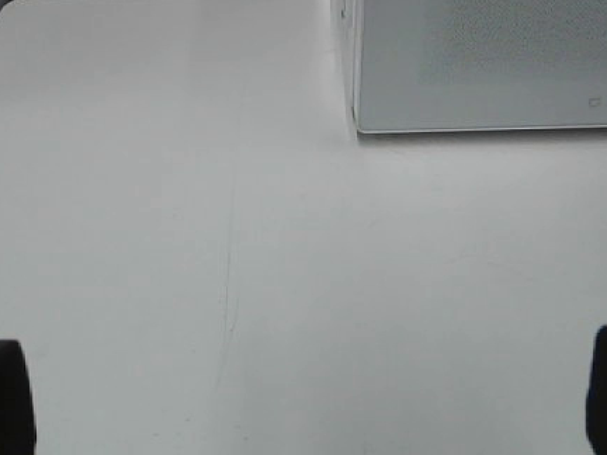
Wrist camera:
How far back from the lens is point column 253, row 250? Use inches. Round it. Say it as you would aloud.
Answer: nineteen inches
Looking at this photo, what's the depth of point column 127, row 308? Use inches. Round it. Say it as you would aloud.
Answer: eighteen inches
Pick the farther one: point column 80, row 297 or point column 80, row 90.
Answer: point column 80, row 90
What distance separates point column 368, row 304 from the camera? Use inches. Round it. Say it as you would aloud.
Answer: eighteen inches
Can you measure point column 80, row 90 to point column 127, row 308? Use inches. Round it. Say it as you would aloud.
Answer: nine inches
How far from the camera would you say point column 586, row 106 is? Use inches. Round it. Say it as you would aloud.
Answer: twenty inches
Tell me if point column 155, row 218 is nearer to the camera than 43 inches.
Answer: yes
